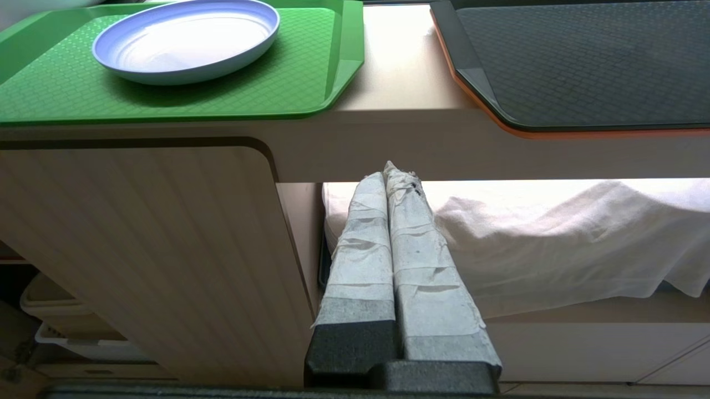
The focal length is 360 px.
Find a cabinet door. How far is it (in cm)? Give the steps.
Pixel: (139, 250)
Opposite edges: (36, 266), (299, 266)
Size in the image = 299 − 36 = 263 px
True size ≈ 39.7 cm
Depth = focal length × true size ÷ size in the image = 360 × 39.7 ÷ 263 = 54.3 cm
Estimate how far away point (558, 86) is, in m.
0.323
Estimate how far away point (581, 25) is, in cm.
41.0
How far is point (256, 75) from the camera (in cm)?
37.0
